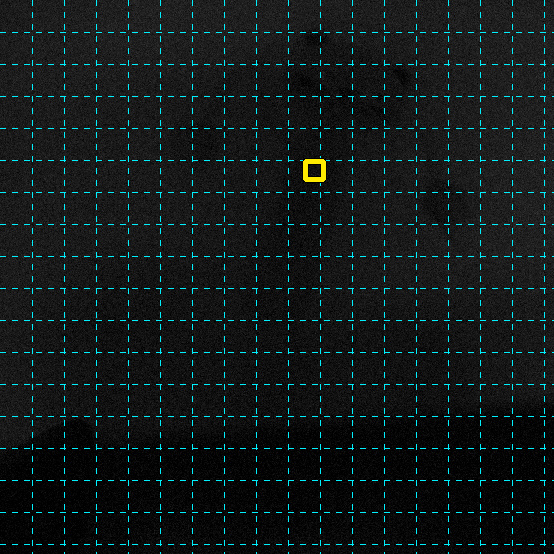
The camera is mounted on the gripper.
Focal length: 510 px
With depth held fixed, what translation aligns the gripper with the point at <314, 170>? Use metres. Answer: Left 0.008 meters, then up 0.034 meters
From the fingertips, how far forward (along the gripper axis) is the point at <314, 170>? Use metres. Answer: Approx. 0.067 meters
